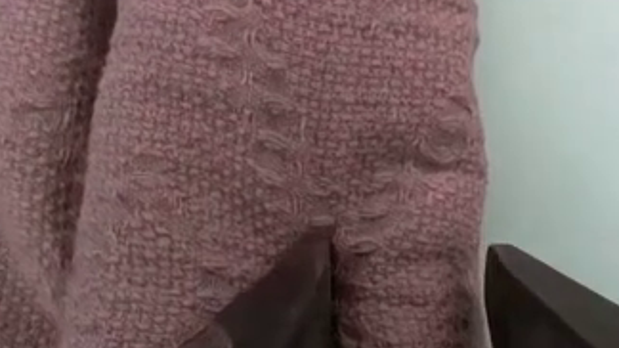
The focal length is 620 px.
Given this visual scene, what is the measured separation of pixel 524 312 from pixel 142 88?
7.1 centimetres

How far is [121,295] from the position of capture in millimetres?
106

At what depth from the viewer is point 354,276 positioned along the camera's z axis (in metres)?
0.10

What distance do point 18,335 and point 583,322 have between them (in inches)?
4.29

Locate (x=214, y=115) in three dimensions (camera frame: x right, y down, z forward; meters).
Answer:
(-0.016, -0.010, 0.106)

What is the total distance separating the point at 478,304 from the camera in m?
0.10

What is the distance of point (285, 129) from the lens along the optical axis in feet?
0.35

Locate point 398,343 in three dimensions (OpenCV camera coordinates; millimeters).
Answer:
(15, 28, 101)

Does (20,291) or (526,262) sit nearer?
(526,262)

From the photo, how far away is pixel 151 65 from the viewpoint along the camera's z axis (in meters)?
0.11

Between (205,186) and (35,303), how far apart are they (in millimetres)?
51

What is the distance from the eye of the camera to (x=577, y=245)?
0.362 ft

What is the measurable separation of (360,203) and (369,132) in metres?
0.01

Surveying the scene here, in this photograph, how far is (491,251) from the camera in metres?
0.10

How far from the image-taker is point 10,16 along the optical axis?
0.420ft

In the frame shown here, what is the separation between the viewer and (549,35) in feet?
0.39

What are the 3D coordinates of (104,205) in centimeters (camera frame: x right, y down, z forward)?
(-3.5, 0.5, 10.8)

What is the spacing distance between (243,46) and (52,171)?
0.05 meters
